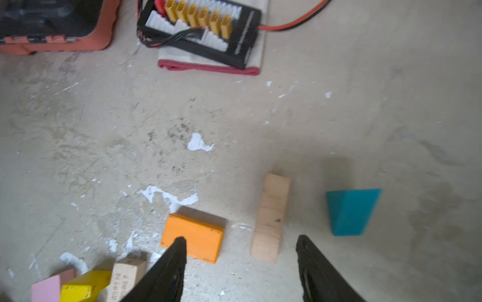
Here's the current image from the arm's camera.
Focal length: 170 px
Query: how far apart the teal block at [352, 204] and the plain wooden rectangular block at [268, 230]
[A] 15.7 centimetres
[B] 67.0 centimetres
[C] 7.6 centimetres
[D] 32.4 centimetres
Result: C
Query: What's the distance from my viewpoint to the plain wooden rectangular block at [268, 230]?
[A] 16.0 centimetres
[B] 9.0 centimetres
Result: A
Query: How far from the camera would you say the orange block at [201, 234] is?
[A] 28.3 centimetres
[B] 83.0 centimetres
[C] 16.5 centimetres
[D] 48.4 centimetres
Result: C
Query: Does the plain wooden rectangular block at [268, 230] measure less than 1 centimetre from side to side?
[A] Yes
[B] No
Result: B
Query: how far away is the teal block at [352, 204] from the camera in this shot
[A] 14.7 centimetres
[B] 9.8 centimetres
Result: A
